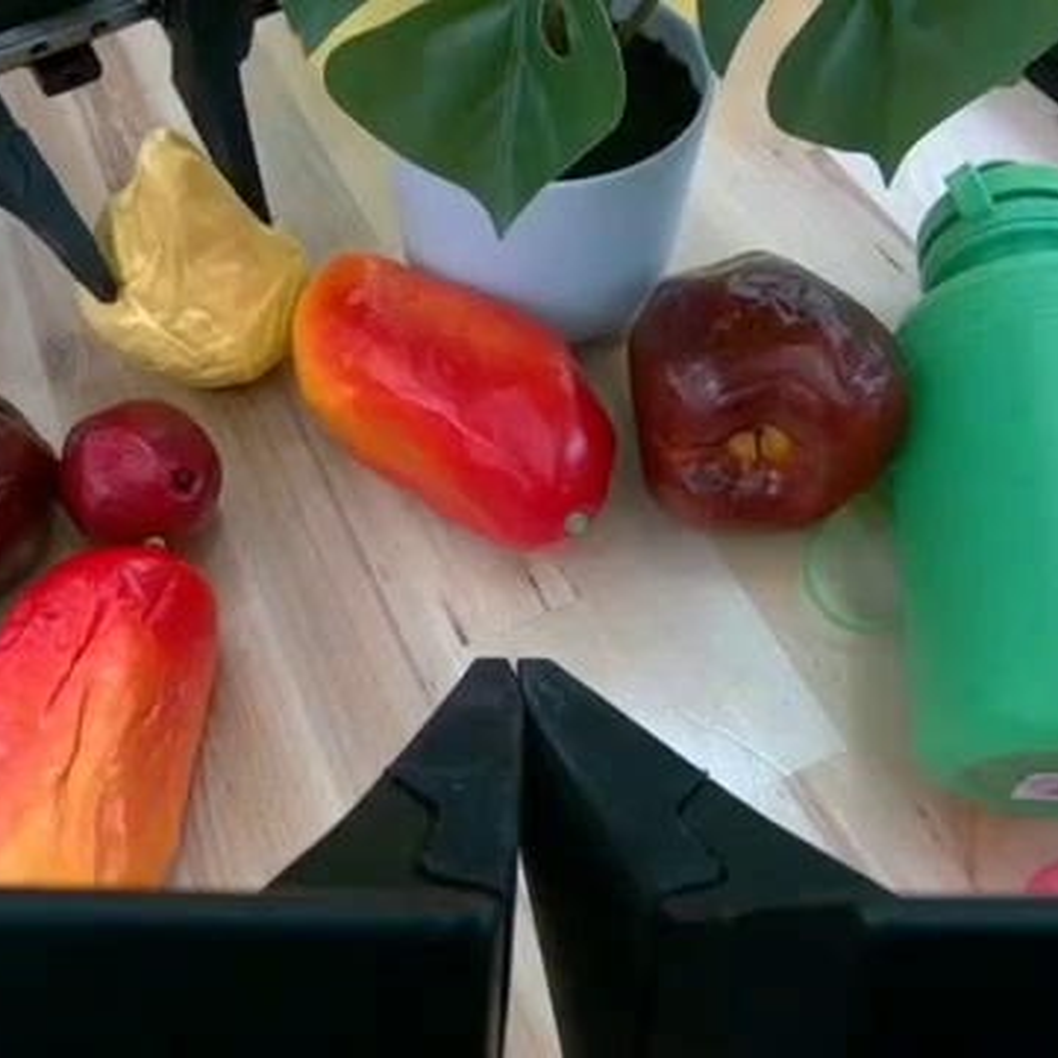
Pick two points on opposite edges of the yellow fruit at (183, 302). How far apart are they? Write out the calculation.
Physical span ≈ 5.9 cm
Endpoints: (146, 369), (241, 200)
Span in pixels = √((241 - 146)² + (369 - 200)²) = 194 px
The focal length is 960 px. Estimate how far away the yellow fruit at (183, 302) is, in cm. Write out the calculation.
Distance = focal length · physical span / span in pixels = 960 · 5.9 / 194 = 29.2 cm
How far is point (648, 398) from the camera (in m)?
0.266
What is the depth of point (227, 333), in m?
0.296
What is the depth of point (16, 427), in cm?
26.9
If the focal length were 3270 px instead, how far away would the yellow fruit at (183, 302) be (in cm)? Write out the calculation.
Distance = focal length · physical span / span in pixels = 3270 · 5.9 / 194 = 99.4 cm
